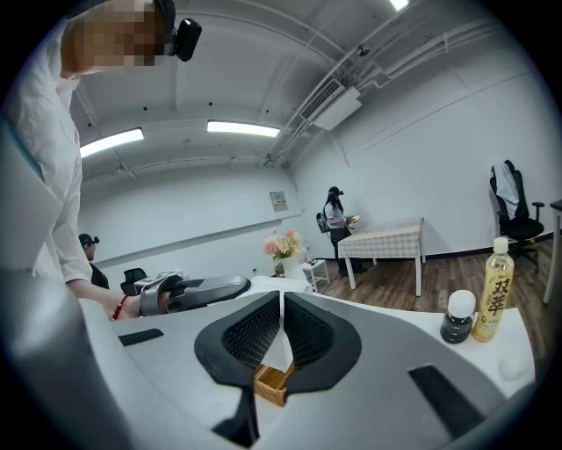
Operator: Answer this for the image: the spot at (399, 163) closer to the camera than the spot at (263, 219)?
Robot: Yes
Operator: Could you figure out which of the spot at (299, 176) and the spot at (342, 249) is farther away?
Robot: The spot at (299, 176)
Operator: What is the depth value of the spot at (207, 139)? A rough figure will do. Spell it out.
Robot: Seven feet
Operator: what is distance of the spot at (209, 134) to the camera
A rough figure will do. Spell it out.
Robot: Seven feet
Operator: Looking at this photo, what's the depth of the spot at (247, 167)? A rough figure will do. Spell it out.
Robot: Ten feet
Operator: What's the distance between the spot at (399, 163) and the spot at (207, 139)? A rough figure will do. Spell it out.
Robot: Eleven feet
